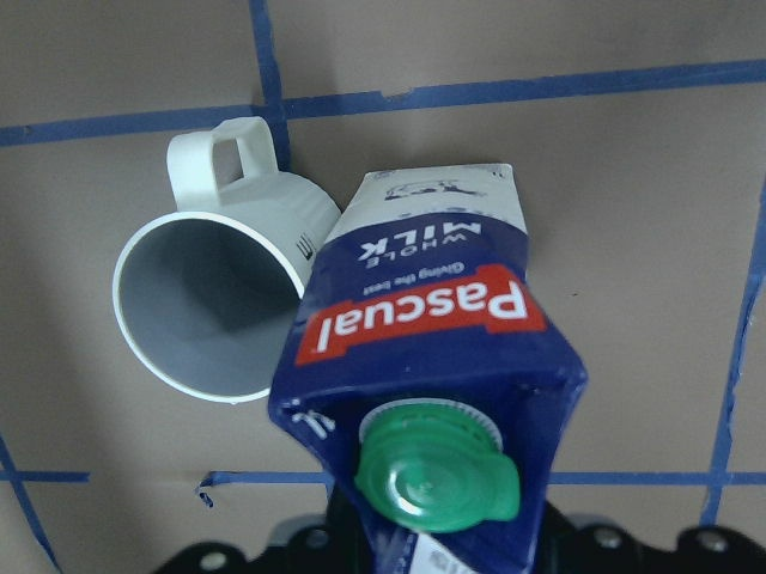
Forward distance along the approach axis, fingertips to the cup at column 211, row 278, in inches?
5.2 inches

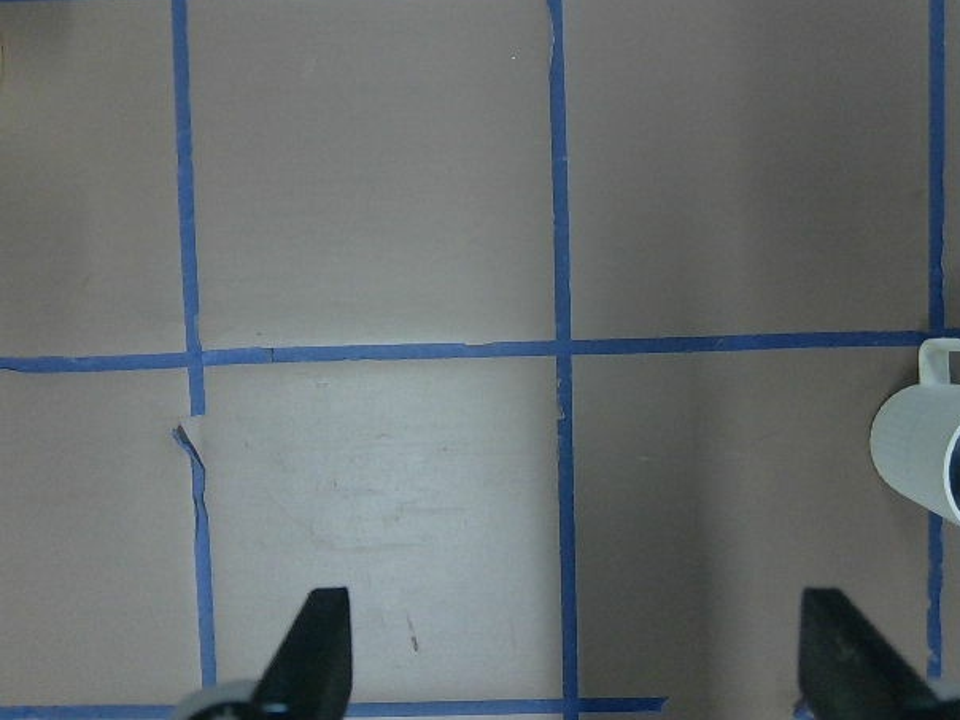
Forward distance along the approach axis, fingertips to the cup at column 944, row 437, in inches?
9.1 inches

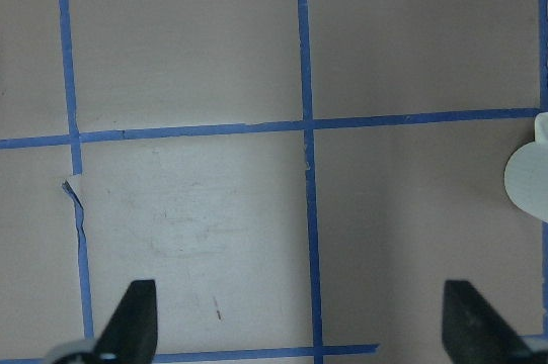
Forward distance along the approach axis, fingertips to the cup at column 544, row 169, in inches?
9.9 inches

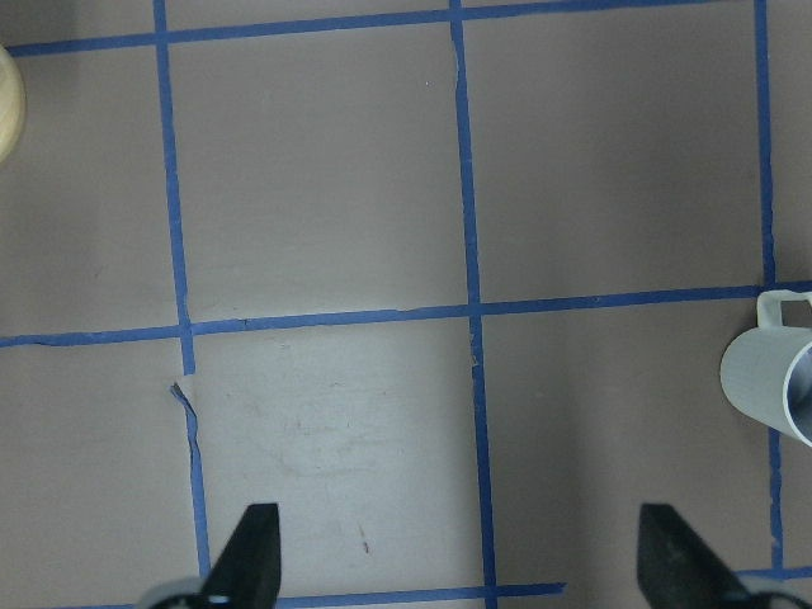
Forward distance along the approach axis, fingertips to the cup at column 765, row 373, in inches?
10.0 inches

